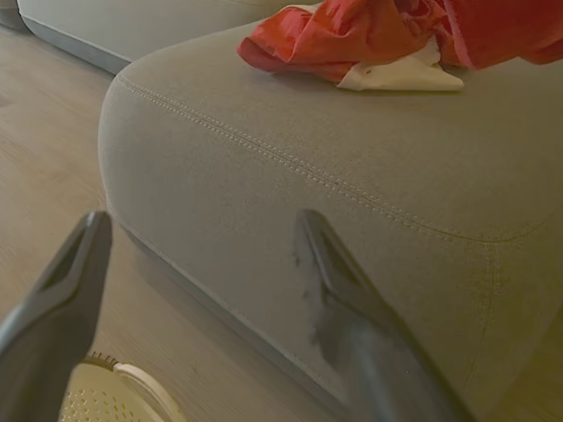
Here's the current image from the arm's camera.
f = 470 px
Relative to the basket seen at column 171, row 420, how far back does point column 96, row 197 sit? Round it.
48 centimetres.
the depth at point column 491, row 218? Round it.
39 centimetres.
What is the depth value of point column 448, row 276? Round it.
39 centimetres.
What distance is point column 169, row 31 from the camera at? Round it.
102 centimetres.
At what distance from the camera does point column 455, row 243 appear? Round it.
38 centimetres.
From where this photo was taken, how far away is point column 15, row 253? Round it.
75 centimetres.
